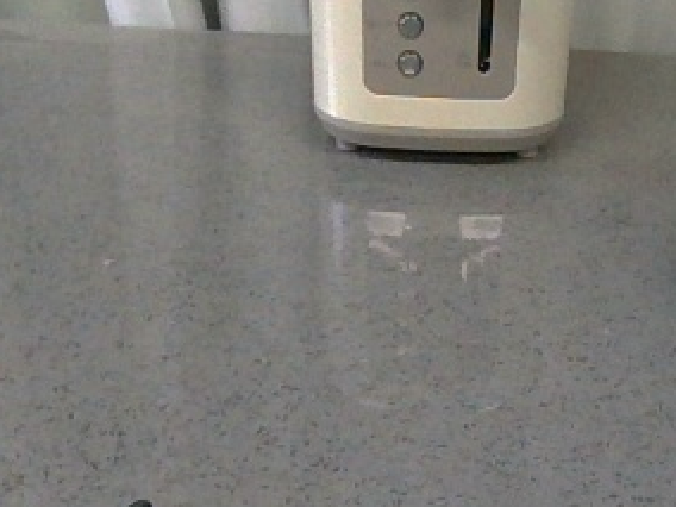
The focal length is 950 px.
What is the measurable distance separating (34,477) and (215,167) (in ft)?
0.890

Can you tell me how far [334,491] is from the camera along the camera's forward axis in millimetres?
323

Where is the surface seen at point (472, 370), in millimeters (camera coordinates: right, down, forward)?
(55, 48, 384)

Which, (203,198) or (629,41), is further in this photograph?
(629,41)

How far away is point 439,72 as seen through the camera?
54.3 centimetres

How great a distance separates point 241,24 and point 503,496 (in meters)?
0.586

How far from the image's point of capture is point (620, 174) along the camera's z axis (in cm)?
55.7

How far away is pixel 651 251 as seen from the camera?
47.0 cm

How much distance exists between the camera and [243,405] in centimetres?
36.9

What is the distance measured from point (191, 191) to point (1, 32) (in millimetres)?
374

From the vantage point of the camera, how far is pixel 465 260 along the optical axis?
0.465 m

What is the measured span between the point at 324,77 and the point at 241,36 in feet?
0.880

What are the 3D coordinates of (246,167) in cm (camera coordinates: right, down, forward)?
(-5.2, -4.9, 57.2)

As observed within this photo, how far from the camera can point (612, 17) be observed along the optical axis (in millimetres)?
765

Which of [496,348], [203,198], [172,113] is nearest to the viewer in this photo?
[496,348]

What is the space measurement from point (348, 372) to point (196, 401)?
0.199 ft

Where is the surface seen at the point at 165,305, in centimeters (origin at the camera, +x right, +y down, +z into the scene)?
(-7.6, 2.4, 43.6)

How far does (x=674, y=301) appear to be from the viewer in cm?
42.7

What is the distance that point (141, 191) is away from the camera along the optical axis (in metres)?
0.548

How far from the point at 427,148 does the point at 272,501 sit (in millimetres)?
299

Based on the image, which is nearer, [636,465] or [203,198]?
[636,465]

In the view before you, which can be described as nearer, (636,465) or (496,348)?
(636,465)

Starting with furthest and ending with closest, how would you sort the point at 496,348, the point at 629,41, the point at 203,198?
the point at 629,41 → the point at 203,198 → the point at 496,348
